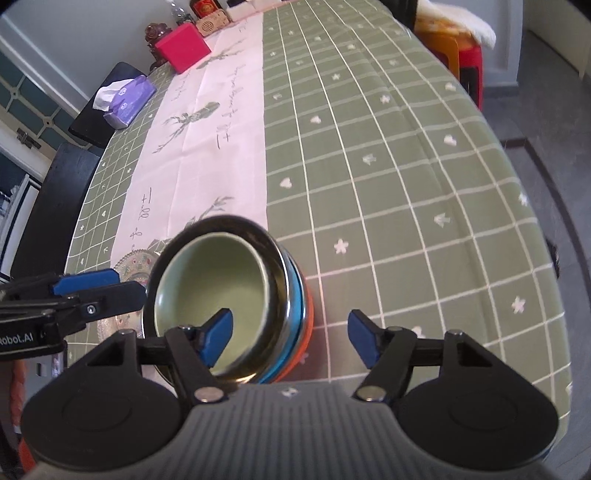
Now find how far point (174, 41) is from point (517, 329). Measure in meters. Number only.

0.899

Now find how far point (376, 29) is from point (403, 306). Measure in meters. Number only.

0.509

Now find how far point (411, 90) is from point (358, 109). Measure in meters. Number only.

0.083

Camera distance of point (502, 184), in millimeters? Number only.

212

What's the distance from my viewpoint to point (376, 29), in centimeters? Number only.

39.1

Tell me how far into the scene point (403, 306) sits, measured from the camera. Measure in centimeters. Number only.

21.3

